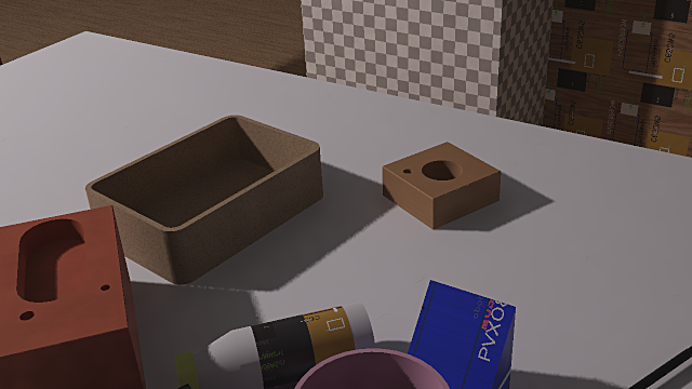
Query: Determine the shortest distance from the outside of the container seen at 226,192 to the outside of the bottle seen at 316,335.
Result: 12 centimeters.
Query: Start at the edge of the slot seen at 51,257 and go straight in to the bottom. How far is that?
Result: 2 centimeters.
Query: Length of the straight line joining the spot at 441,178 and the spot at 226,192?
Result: 22 centimeters.
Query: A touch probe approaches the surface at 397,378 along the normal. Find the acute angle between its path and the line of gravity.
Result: 90 deg.
